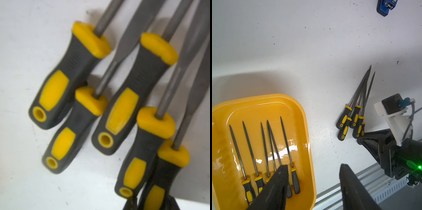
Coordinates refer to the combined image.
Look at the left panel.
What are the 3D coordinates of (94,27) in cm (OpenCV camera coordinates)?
(-0.3, -3.1, 7.3)

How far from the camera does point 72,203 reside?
0.434 ft

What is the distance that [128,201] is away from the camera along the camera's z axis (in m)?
0.084

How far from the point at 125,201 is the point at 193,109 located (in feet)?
0.256

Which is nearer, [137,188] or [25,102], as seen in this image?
[137,188]

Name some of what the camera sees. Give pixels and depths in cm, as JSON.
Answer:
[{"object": "file", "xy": [164, 173], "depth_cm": 7.3}]

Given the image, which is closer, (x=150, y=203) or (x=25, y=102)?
(x=150, y=203)

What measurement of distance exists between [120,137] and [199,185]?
0.053 meters

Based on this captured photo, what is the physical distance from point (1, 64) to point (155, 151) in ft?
0.314

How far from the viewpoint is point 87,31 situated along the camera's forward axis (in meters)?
0.070

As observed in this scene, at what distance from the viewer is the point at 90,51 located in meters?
0.070

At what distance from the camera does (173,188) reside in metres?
0.084

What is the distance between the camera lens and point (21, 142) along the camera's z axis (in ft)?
0.421

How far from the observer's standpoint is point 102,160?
0.101 m

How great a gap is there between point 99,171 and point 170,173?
5.0cm

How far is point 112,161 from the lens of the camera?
0.319ft

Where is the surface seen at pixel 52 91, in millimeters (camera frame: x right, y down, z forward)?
(-23, -6, 84)

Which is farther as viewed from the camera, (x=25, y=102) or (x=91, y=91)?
(x=25, y=102)
